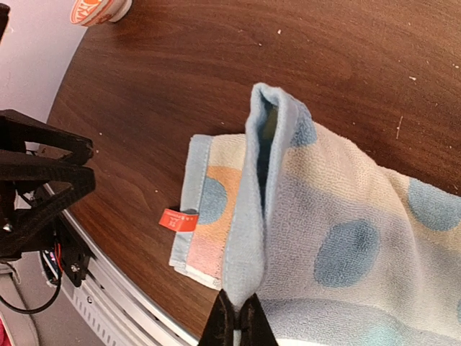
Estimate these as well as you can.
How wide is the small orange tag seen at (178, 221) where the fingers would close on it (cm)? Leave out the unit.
1.6
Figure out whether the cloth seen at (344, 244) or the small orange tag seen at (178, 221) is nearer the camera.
cloth
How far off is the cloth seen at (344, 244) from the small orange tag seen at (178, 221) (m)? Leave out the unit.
0.126
